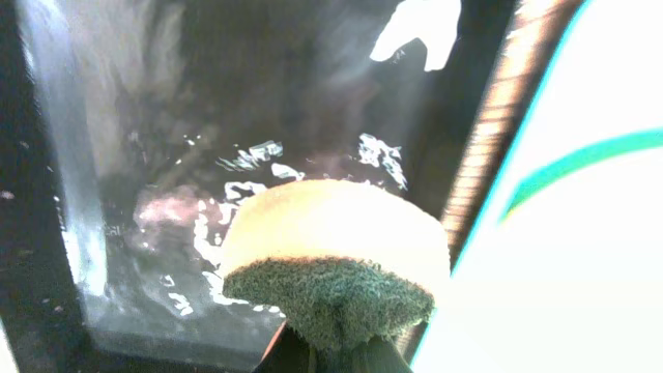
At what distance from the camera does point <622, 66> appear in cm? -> ~13.3 centimeters
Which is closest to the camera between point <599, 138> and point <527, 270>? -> point <599, 138>
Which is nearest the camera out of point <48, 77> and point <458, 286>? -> point <48, 77>
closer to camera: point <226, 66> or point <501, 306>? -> point <226, 66>
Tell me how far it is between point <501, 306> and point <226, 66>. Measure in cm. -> ~18.8 centimeters
